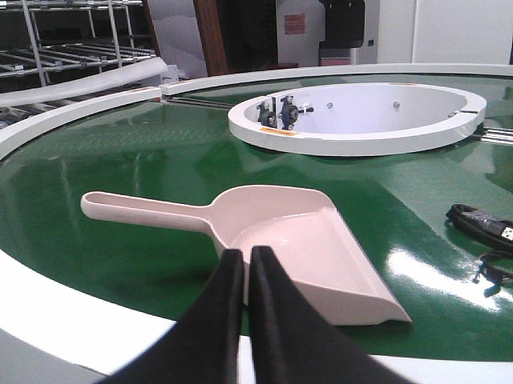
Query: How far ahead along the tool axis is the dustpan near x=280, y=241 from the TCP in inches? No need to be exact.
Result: Along where the gripper points, the separation between its tips and the dustpan near x=280, y=241 is 11 inches.
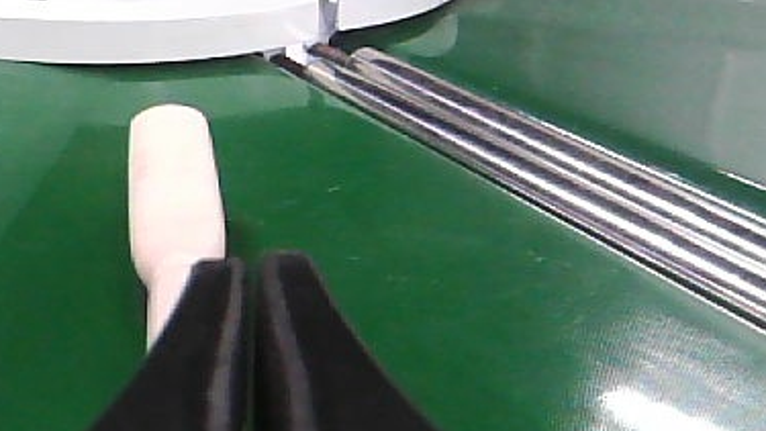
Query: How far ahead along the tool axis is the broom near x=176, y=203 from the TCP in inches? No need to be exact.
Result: Along where the gripper points, the separation between its tips and the broom near x=176, y=203 is 10 inches.
